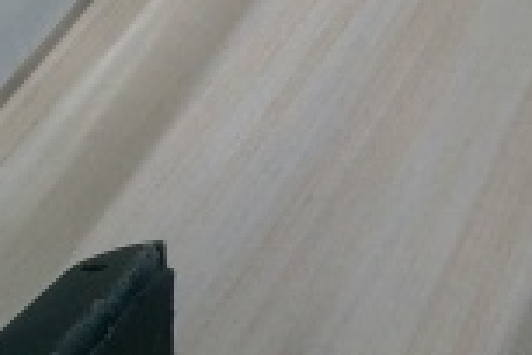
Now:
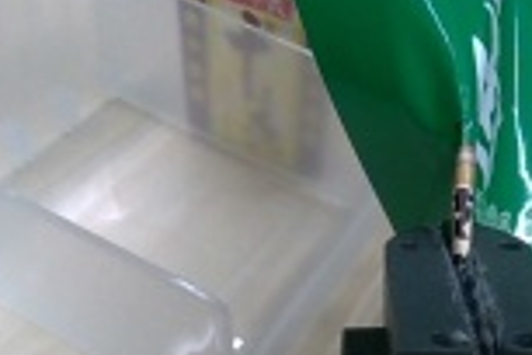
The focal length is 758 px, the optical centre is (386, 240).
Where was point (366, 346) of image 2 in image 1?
on the gripper
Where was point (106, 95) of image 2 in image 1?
out of view
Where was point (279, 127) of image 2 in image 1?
out of view
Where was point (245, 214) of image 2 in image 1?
out of view
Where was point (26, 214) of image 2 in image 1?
out of view
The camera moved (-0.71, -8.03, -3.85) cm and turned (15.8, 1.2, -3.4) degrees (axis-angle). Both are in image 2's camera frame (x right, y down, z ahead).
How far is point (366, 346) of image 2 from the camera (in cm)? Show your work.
Match in image 1: it moves with the camera, so can't triangulate
Estimated depth: about 8.8 cm
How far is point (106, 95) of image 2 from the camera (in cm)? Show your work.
Match in image 1: out of view, so can't triangulate
Estimated depth: about 30.5 cm
